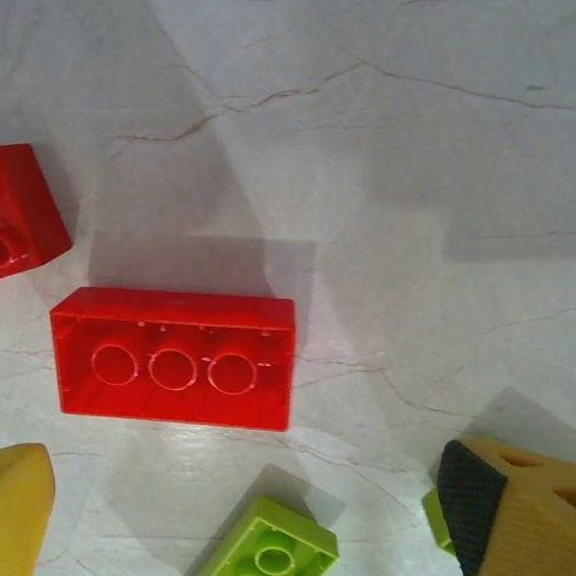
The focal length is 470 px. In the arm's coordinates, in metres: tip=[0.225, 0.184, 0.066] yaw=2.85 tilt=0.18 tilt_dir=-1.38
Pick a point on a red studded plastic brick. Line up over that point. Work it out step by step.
Red studded plastic brick: at (201, 359)
Going straight down, the gripper lands at: (256, 384)
Gap right in the picture ~ -0.015 m
Gap up in the picture ~ 0.007 m
Picture right, in the arm's axes = (cos(yaw), sin(yaw)) = (cos(2.85), sin(2.85)) = (-0.958, 0.287)
Picture up, in the arm's axes = (-sin(yaw), cos(yaw)) = (-0.287, -0.958)
Move = gap right * picture right + gap up * picture up = -0.015 * (-0.958, 0.287) + 0.007 * (-0.287, -0.958) = (0.012, -0.011) m
Goal = tip + move = (0.225, 0.184) + (0.012, -0.011) = (0.237, 0.173) m
Distance to move = sqrt(0.012**2 + (-0.011)**2) = 0.016 m
Lined up before the move (within 0.02 m)? 0.016 < 0.02, so yes
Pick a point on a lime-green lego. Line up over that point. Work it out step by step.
Lime-green lego: at (273, 540)
Going straight down, the gripper lands at: (256, 384)
Gap right in the picture ~ 0.005 m
Gap up in the picture ~ -0.064 m
Picture right, in the arm's axes = (cos(yaw), sin(yaw)) = (cos(2.85), sin(2.85)) = (-0.958, 0.287)
Picture up, in the arm's axes = (-sin(yaw), cos(yaw)) = (-0.287, -0.958)
Move = gap right * picture right + gap up * picture up = 0.005 * (-0.958, 0.287) + (-0.064) * (-0.287, -0.958) = (0.014, 0.063) m
Goal = tip + move = (0.225, 0.184) + (0.014, 0.063) = (0.239, 0.247) m
Distance to move = sqrt(0.014**2 + 0.063**2) = 0.065 m
Lined up before the move (within 0.02 m)? 0.065 >= 0.02, so no
